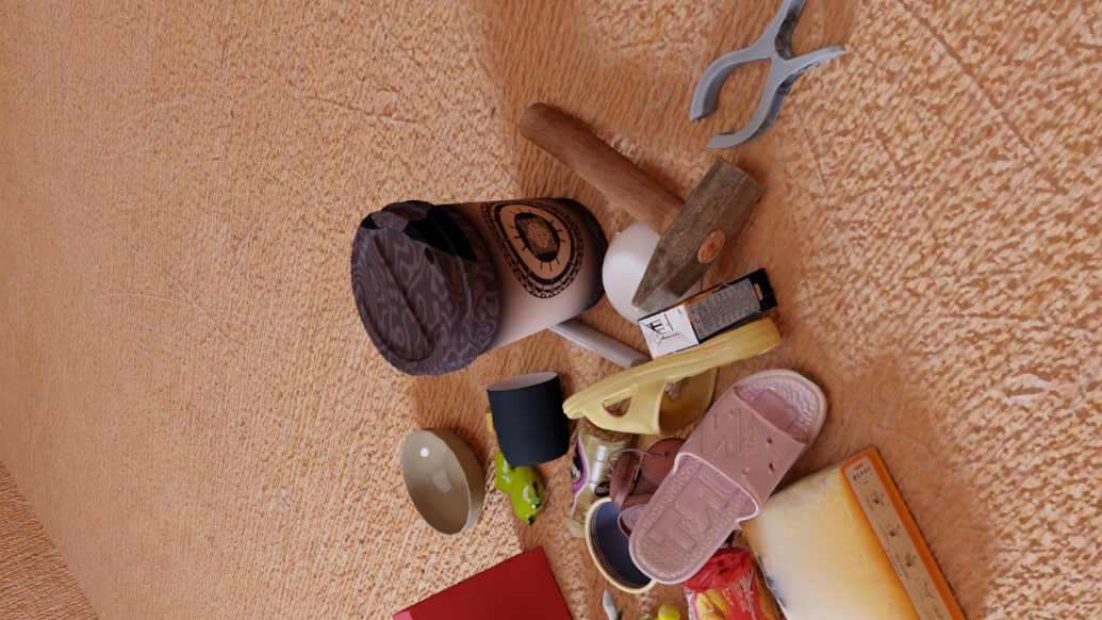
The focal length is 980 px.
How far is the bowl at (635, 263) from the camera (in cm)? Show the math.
Edge pixels: (623, 229), (684, 299)
True span ≈ 9.4 cm
Apparent span = sqrt((684 - 623)^2 + (299 - 229)^2) = 93 px
Depth = focal length * true span / apparent span = 980 * 9.4 / 93 = 99.1 cm
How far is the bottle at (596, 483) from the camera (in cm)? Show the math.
Edge pixels: (608, 430), (573, 535)
True span ≈ 12.7 cm
Apparent span = sqrt((608 - 573)^2 + (535 - 430)^2) = 111 px
Depth = focal length * true span / apparent span = 980 * 12.7 / 111 = 112.1 cm
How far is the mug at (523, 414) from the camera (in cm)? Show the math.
Edge pixels: (520, 375), (540, 464)
True span ≈ 10.9 cm
Apparent span = sqrt((540 - 520)^2 + (464 - 375)^2) = 91 px
Depth = focal length * true span / apparent span = 980 * 10.9 / 91 = 117.4 cm
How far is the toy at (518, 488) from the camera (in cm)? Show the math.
Edge pixels: (497, 451), (540, 512)
True span ≈ 9.4 cm
Apparent span = sqrt((540 - 497)^2 + (512 - 451)^2) = 75 px
Depth = focal length * true span / apparent span = 980 * 9.4 / 75 = 122.8 cm
